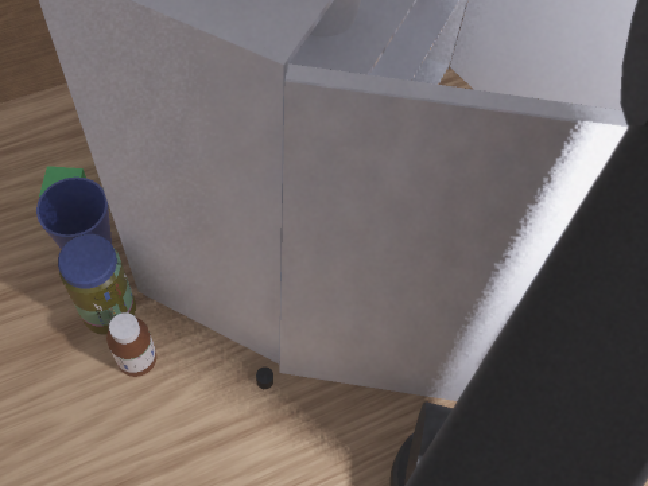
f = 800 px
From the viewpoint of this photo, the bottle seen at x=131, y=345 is 84.8 cm away.
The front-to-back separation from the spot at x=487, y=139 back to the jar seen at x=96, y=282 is 32.3 cm.
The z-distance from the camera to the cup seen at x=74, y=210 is 96.3 cm.
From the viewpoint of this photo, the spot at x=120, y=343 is 84.5 cm away.
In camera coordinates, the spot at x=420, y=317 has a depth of 73.4 cm.
